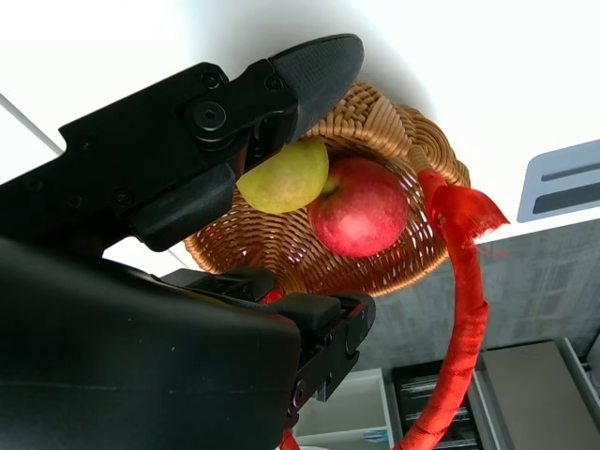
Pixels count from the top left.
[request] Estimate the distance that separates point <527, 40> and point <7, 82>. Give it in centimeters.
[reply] 34.5 centimeters
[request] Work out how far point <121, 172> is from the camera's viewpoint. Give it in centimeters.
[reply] 7.5 centimeters
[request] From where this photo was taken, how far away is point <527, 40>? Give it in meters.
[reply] 0.244 meters
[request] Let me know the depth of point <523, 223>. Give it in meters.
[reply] 0.383 meters
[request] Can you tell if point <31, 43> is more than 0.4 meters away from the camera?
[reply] no
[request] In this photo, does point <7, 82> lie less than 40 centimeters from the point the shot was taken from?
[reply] yes
